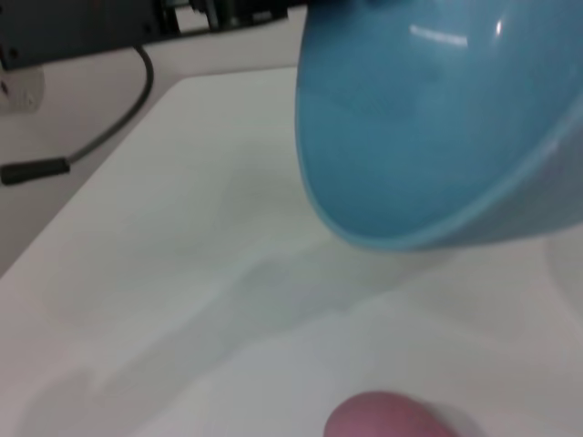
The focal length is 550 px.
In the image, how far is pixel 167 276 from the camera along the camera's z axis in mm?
464

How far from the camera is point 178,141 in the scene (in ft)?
2.101

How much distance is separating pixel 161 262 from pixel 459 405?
0.998 feet

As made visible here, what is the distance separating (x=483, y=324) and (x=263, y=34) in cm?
41.6

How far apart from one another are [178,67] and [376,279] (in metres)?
0.520

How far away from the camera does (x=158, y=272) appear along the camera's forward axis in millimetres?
475

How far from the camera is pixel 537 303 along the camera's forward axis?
0.873 ft

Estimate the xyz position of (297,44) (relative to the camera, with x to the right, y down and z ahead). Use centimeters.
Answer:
(0.0, -17.9, 56.5)

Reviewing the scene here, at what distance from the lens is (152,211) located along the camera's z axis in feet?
1.831

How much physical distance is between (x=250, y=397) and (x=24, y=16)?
0.230 metres

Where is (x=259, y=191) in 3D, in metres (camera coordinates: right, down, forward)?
(-0.033, -0.024, 0.471)

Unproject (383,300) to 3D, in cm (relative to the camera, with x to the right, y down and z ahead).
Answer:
(4.9, 4.7, 31.9)

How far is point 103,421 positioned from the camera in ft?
1.270

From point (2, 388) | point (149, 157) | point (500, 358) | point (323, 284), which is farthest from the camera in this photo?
point (149, 157)

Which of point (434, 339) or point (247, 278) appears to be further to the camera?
point (247, 278)

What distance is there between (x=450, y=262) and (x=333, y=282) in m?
0.076

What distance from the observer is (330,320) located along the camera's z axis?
332 mm

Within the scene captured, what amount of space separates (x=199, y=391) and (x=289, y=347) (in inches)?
2.66

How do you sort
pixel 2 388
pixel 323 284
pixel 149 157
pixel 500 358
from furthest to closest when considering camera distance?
1. pixel 149 157
2. pixel 2 388
3. pixel 323 284
4. pixel 500 358

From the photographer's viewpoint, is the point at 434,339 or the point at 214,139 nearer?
the point at 434,339

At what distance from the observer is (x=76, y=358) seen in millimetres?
459

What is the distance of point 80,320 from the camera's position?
1.623ft
